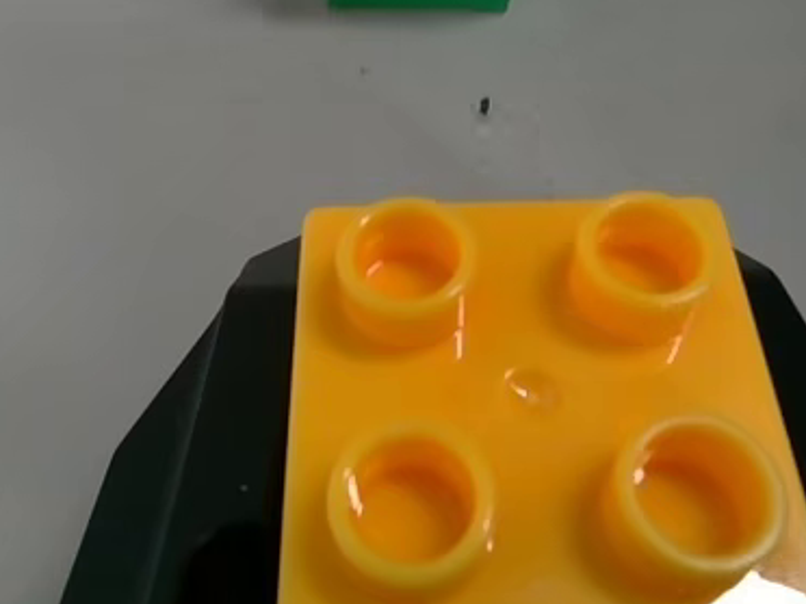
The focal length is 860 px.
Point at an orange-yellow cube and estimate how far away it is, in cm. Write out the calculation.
Pixel: (547, 509)
Opposite edges: (289, 460), (790, 450)
Size in pixels = √((790 - 289)² + (460 - 450)²) = 501 px
Real size ≈ 3.6 cm
Depth = focal length · real size / size in pixels = 860 · 3.6 / 501 = 6.2 cm
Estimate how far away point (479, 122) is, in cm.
13.6
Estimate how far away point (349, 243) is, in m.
0.067
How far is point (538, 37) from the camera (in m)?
0.148
